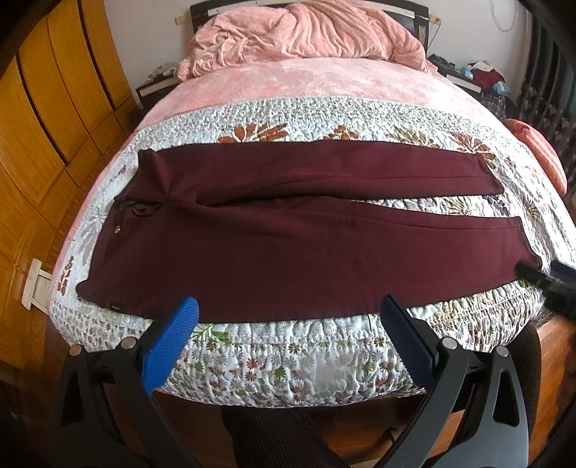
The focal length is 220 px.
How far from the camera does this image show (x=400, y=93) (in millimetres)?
630

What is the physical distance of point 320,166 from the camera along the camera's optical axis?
1.203 feet

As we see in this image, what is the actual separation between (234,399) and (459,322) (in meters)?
0.311

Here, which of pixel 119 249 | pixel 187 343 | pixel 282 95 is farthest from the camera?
pixel 282 95

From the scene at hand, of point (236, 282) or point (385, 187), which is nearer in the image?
point (236, 282)

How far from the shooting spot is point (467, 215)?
312mm

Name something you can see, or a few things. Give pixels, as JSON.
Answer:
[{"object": "crumpled pink blanket", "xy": [306, 36]}, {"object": "cluttered nightstand", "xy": [478, 75]}]

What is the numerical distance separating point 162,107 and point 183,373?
39.23 inches

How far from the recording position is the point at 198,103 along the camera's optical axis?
0.652 meters

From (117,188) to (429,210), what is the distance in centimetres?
69.0

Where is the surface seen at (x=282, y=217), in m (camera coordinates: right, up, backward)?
(-0.011, 0.028, -0.322)

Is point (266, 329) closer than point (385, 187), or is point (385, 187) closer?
point (266, 329)

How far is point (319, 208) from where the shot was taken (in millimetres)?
329

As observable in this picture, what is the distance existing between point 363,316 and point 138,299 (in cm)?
31.7

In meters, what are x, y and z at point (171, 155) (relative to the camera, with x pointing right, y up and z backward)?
(-0.258, 0.177, -0.407)

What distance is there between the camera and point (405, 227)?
30.6cm

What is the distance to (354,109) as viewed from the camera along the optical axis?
51.9 centimetres

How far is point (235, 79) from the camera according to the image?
2.535 ft
